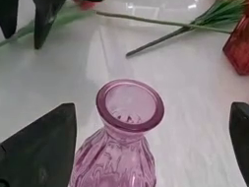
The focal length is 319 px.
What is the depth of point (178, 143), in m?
0.299
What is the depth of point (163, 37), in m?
0.414
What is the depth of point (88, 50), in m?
0.379
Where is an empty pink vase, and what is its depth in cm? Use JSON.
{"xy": [115, 151], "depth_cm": 18.6}
